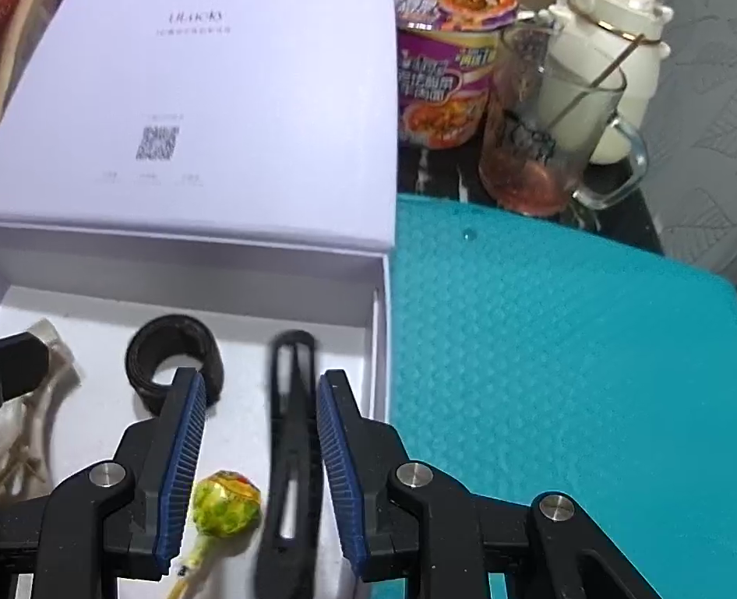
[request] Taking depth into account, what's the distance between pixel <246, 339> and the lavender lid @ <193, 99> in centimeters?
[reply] 12.1 centimeters
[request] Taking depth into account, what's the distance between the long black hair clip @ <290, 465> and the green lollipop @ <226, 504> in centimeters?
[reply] 2.8 centimeters
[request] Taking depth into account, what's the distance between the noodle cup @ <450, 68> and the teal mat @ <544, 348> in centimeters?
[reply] 18.6 centimeters
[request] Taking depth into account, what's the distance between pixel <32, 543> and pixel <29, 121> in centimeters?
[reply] 23.9 centimeters
